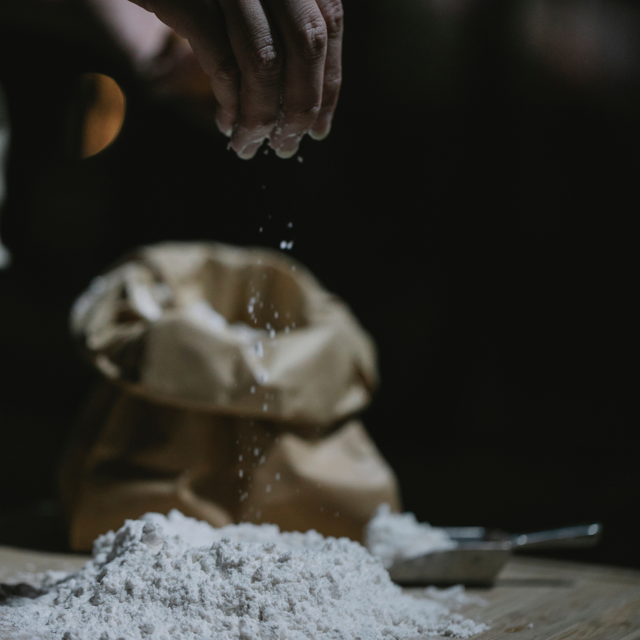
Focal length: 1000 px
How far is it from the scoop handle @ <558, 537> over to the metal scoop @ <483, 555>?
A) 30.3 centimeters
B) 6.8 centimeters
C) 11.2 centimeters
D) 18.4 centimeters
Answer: B)
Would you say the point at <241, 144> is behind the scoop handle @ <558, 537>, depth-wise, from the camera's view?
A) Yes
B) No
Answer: B)
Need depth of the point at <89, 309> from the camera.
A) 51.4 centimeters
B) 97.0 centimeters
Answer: B)
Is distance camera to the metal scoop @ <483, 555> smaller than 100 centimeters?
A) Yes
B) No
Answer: A)
